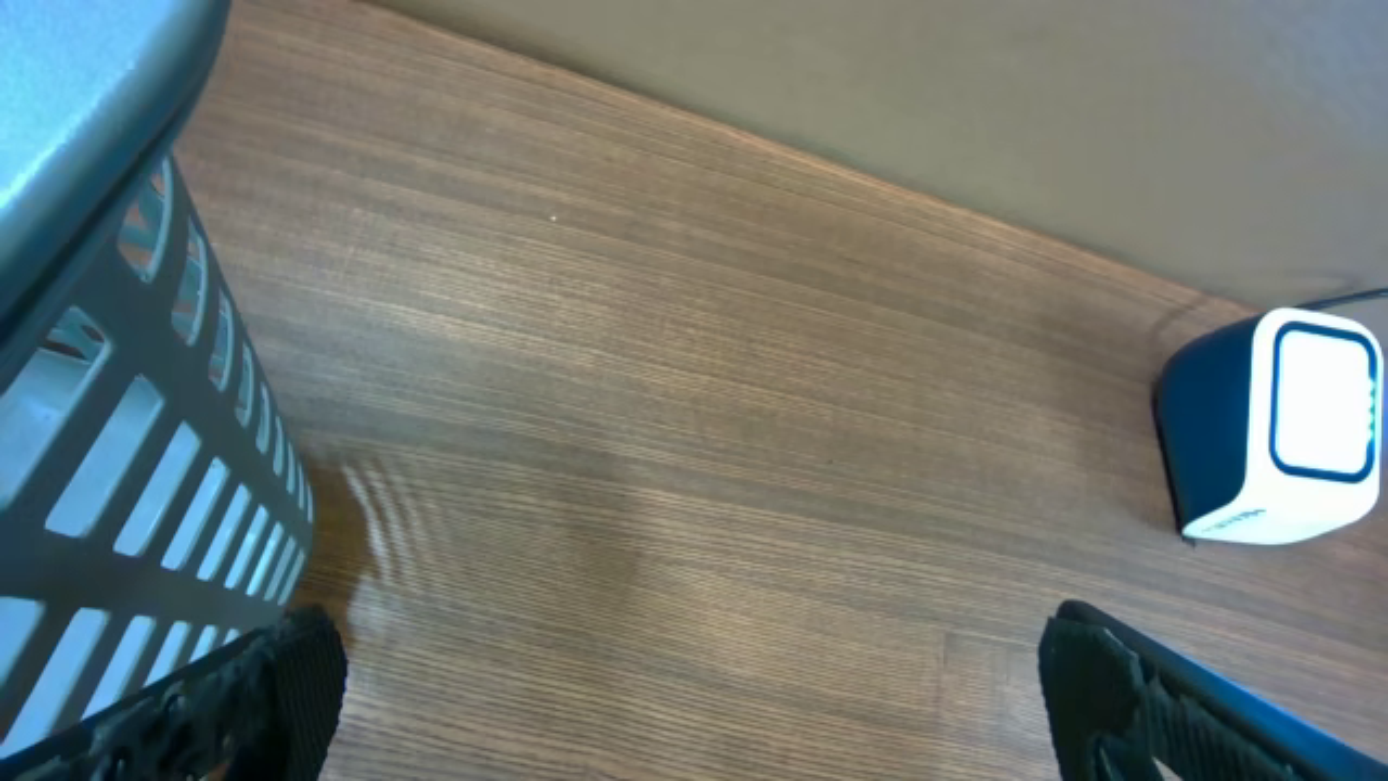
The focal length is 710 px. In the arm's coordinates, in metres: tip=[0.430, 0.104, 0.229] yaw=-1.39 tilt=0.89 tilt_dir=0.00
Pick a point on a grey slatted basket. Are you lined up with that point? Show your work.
Grey slatted basket: at (157, 495)
Where the gripper would land if lowered vertically: (572, 682)
Gap right in the image ≈ -0.099 m
Gap up in the image ≈ 0.030 m
Image right, in the arm's axes = (cos(yaw), sin(yaw)) = (cos(-1.39), sin(-1.39)) = (0.180, -0.984)
Image up, in the arm's axes = (-sin(yaw), cos(yaw)) = (0.984, 0.180)
Move = gap right · image right + gap up · image up = -0.099 · (0.180, -0.984) + 0.030 · (0.984, 0.180) = (0.012, 0.103) m
Goal = tip + move = (0.430, 0.104) + (0.012, 0.103) = (0.442, 0.207) m
Distance to move = √(0.012² + 0.103²) = 0.104 m
Lined up (within 0.02 m)? 0.104 ≥ 0.02, so no
